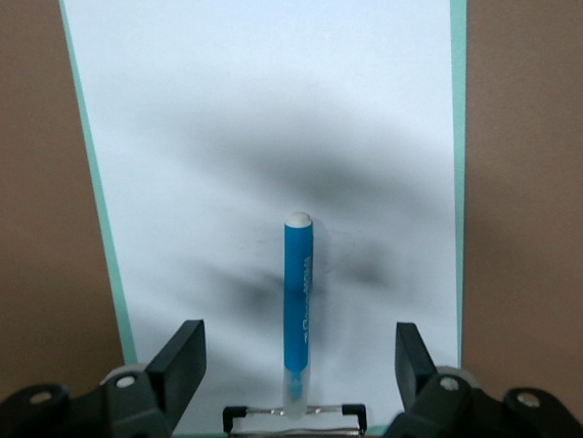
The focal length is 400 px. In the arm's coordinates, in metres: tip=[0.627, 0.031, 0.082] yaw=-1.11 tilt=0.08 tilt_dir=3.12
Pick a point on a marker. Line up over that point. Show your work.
Marker: at (297, 295)
Going straight down, the gripper lands at: (314, 271)
Gap right in the picture ≈ -0.011 m
Gap up in the picture ≈ -0.013 m
Picture right, in the arm's axes = (cos(yaw), sin(yaw)) = (cos(-1.11), sin(-1.11)) = (0.445, -0.896)
Picture up, in the arm's axes = (-sin(yaw), cos(yaw)) = (0.896, 0.445)
Move = gap right × picture right + gap up × picture up = -0.011 × (0.445, -0.896) + (-0.013) × (0.896, 0.445) = (-0.017, 0.004) m
New position = tip + move = (0.627, 0.031) + (-0.017, 0.004) = (0.610, 0.035) m
Length of the move = √((-0.017)² + 0.004²) = 0.017 m
Lined up before moving (within 0.02 m)? 0.017 < 0.02, so yes
